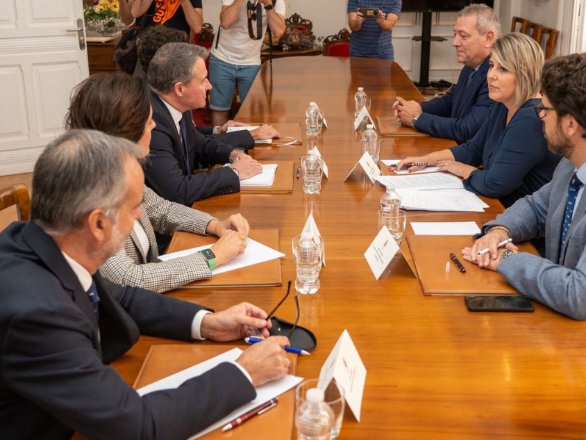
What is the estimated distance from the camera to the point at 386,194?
8.28 feet

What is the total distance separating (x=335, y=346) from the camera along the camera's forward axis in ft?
4.74

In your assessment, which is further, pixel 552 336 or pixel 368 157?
pixel 368 157

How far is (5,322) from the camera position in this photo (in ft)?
4.06

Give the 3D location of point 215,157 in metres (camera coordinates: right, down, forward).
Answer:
(-0.35, -0.28, 3.41)

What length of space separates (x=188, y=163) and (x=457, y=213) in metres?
1.21

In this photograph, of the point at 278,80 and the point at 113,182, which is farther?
the point at 278,80

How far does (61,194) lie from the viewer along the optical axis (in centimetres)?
132

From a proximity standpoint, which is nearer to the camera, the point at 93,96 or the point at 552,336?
the point at 552,336

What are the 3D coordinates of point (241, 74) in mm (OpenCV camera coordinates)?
(-385, -1107, 5718)

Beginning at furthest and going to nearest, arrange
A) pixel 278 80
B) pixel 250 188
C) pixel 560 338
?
1. pixel 278 80
2. pixel 250 188
3. pixel 560 338

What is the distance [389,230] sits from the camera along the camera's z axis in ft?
7.73

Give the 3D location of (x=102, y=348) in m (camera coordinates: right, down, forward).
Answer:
(-0.40, 0.27, 1.60)

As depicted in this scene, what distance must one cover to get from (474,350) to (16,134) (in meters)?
5.24

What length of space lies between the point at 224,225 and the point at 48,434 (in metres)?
1.04

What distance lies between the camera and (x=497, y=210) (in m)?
2.60

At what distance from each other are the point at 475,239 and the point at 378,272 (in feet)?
1.35

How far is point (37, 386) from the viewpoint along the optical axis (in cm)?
125

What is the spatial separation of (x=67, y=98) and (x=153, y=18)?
1369 mm

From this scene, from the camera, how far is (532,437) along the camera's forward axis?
1.31 m

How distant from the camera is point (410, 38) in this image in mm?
9392

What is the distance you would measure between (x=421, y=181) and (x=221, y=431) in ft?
5.89

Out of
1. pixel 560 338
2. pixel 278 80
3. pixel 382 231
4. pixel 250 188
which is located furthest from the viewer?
pixel 278 80
